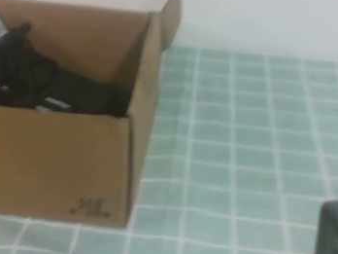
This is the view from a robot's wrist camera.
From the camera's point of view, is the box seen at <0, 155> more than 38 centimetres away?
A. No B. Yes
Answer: B
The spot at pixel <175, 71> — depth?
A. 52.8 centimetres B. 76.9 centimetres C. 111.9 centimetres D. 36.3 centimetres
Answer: B
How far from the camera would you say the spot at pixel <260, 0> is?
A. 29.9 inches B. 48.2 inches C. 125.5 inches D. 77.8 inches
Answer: A
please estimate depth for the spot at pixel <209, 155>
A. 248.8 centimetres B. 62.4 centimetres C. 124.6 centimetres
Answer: B
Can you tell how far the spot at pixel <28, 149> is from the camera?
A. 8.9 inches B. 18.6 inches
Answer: B
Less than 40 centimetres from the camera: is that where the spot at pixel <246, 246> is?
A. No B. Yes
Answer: A
